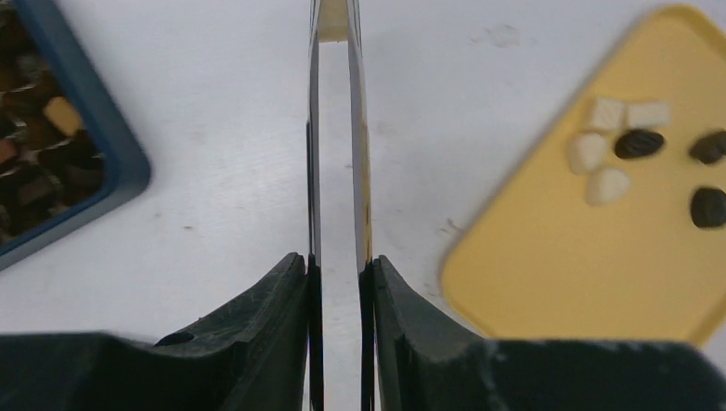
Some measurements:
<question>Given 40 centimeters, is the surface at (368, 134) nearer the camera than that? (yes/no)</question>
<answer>Yes.</answer>
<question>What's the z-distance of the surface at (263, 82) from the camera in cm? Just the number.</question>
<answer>31.6</answer>
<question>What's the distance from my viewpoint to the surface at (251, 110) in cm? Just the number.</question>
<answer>31.6</answer>
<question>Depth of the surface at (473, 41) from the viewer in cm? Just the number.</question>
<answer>32.6</answer>
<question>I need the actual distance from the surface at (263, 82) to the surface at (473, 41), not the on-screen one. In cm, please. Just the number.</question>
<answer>17.1</answer>
